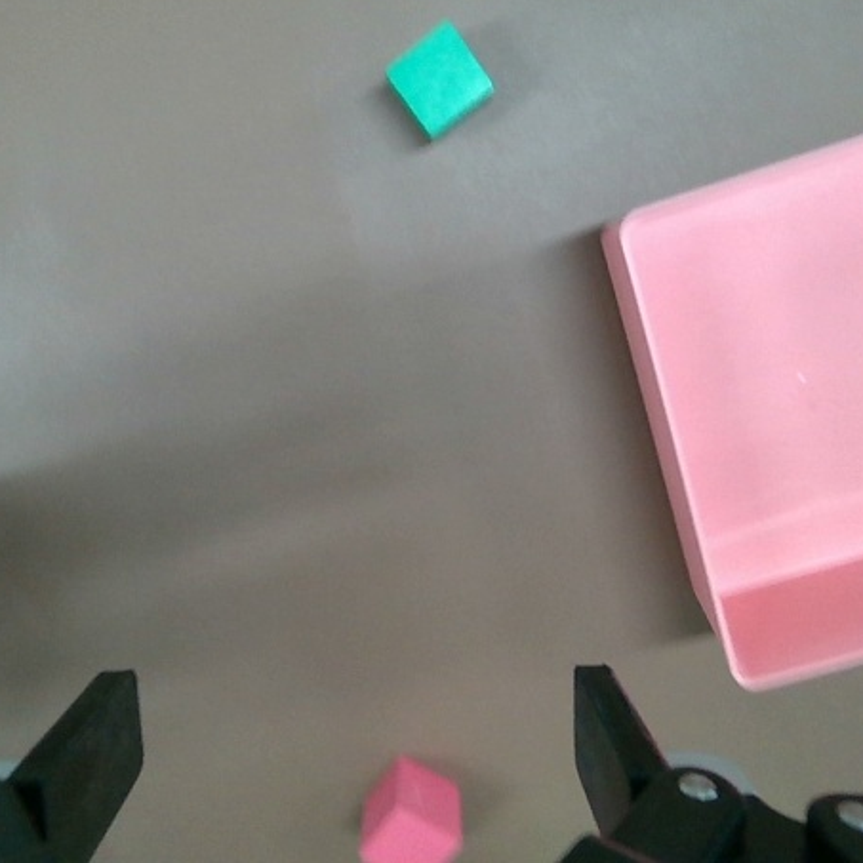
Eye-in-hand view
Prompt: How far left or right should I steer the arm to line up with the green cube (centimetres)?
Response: 3.3 cm to the right

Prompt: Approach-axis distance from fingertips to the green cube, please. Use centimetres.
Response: 32.1 cm

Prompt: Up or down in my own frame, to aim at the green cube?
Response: Up

